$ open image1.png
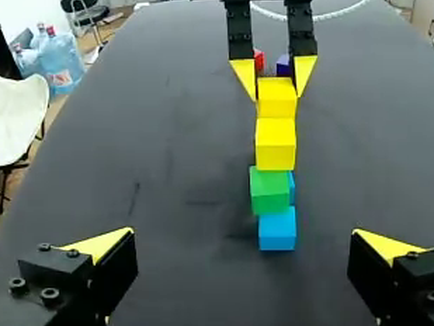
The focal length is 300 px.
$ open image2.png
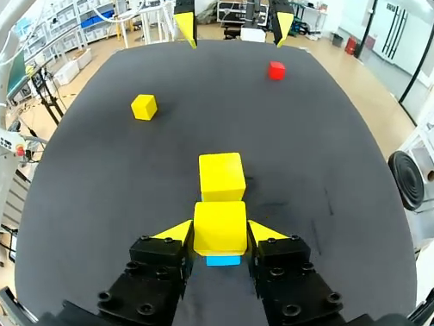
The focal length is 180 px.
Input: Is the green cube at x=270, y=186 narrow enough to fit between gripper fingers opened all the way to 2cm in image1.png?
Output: No.
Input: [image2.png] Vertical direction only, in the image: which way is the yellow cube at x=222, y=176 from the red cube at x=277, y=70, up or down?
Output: Down.
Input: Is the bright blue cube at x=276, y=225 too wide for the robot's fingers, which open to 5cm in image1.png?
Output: No.
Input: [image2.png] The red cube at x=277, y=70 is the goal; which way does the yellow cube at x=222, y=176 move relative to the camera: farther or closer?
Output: Farther.
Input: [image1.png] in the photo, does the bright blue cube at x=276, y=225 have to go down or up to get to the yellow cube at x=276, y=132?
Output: Up.
